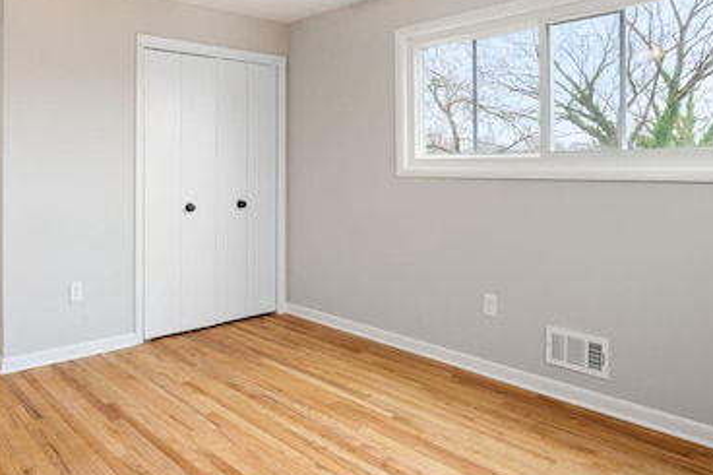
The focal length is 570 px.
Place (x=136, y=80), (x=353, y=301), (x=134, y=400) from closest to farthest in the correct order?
(x=134, y=400) → (x=136, y=80) → (x=353, y=301)

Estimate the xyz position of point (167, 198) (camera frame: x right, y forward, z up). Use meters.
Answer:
(-1.36, 3.96, 0.28)

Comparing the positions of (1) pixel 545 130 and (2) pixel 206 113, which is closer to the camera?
(1) pixel 545 130

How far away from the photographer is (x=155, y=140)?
12.6ft

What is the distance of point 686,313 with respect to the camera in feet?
9.74

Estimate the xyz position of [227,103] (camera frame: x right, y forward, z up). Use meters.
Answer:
(-1.00, 4.26, 1.03)

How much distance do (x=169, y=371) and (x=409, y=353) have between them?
1559mm

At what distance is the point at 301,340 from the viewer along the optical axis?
13.7 feet

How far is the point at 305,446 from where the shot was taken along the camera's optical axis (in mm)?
2682

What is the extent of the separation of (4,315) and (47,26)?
1775 mm

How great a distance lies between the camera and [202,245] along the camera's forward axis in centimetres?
423

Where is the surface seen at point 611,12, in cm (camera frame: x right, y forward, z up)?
(127, 307, 116)

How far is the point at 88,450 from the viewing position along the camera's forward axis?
8.13ft

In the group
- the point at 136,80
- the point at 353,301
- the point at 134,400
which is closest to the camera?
the point at 134,400

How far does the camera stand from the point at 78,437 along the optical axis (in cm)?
258

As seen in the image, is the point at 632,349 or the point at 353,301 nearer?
the point at 632,349

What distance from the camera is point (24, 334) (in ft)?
10.8

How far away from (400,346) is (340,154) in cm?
142

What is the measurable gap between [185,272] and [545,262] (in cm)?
239

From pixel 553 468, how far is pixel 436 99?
2.23 m

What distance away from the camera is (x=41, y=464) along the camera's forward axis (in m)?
2.33

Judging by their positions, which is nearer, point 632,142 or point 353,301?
point 632,142

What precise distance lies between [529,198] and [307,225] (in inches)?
72.6
